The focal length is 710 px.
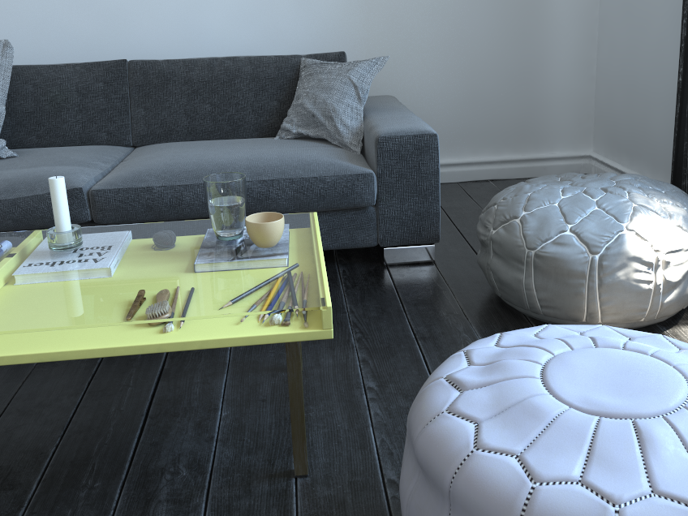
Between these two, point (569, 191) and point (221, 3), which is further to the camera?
point (221, 3)

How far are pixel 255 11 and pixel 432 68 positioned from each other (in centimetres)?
91

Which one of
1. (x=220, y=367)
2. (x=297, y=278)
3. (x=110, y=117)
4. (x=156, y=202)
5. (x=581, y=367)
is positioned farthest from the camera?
(x=297, y=278)

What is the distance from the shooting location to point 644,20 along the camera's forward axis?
3.01 meters

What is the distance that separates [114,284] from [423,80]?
7.99m

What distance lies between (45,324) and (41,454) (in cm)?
898

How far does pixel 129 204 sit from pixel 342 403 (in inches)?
42.5

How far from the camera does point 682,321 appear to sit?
2.06m

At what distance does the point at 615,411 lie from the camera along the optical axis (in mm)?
976

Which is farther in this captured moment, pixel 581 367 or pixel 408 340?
pixel 408 340

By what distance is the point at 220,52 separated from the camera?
132 inches

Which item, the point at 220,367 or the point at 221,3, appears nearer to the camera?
the point at 220,367

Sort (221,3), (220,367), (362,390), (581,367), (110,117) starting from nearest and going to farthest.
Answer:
(581,367) → (362,390) → (220,367) → (110,117) → (221,3)

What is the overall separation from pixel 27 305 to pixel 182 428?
9.08 metres

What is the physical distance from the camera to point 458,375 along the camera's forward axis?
1.13 meters

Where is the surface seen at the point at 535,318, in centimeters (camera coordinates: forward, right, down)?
(212, 56, 18)

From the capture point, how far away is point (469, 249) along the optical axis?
271 centimetres

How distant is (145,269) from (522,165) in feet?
26.4

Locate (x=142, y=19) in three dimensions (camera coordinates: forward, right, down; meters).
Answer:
(3.29, -0.95, -1.12)

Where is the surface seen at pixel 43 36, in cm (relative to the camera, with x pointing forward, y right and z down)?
(328, -140, -103)

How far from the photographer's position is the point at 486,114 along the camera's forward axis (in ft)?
11.7

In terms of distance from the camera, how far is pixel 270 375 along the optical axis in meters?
1.89

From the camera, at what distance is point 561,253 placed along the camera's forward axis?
1.92 m
